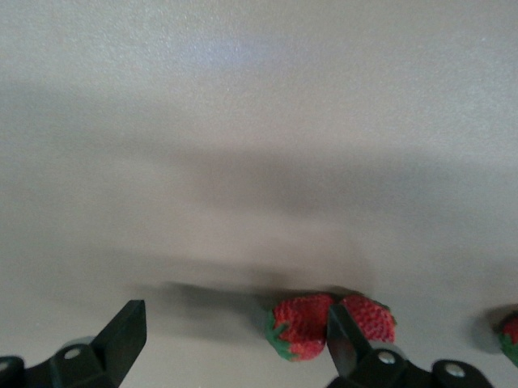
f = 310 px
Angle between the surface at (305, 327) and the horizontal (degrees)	31
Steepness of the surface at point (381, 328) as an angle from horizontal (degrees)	32
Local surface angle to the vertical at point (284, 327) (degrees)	49
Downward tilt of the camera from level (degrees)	74
